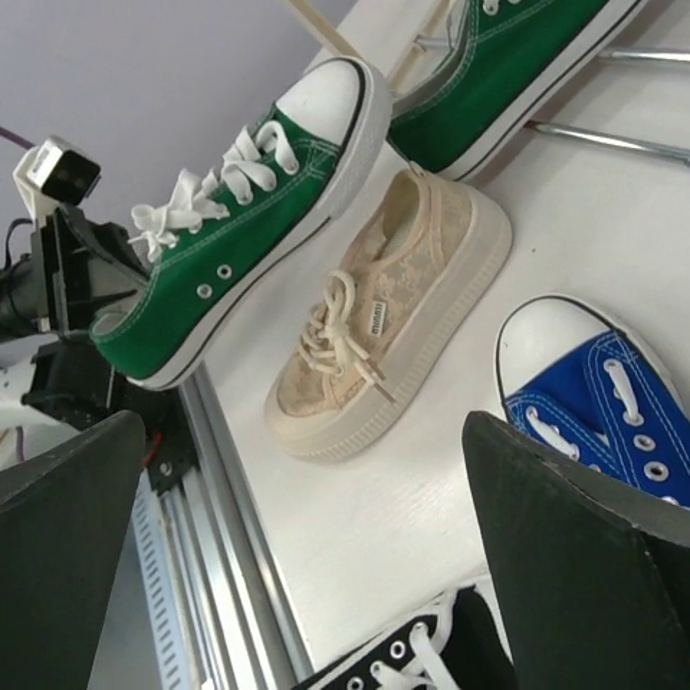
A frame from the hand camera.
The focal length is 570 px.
If the held green sneaker at pixel column 237, row 216 were pushed toward the left edge of the photo, would it get horizontally farther from the beige shoe at pixel column 381, row 324?

yes

In the camera's view, which way would the beige shoe at pixel column 381, row 324 need to slide to line up with the held green sneaker at pixel column 237, row 216: left or right?

left

